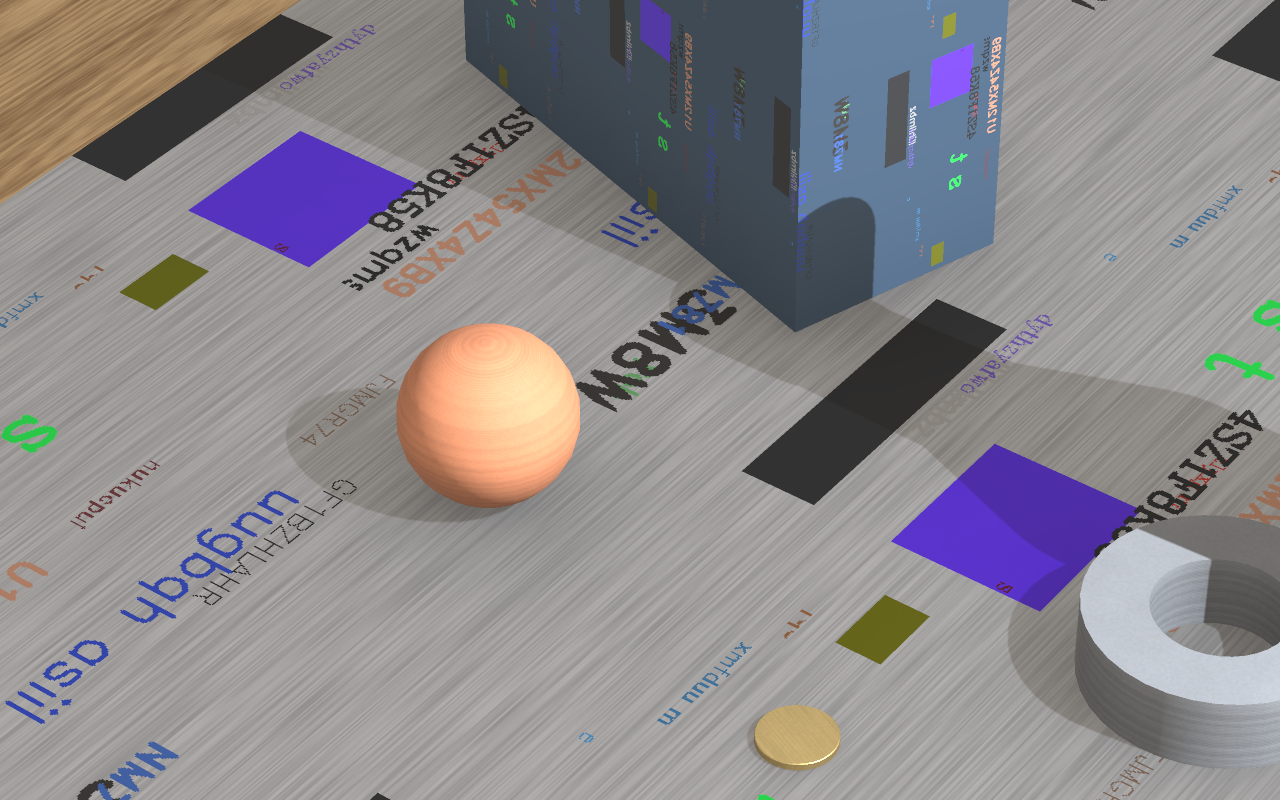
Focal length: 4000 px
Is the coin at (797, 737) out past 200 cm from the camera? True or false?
False
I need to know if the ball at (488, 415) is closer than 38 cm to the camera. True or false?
False
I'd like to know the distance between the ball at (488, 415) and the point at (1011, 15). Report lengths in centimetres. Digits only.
25.7
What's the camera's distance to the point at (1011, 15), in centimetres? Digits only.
109.7
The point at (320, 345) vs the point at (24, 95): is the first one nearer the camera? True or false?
True
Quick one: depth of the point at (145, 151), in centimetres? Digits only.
104.9
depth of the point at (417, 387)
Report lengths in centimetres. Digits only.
91.6
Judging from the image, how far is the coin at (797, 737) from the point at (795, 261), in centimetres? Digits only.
14.7
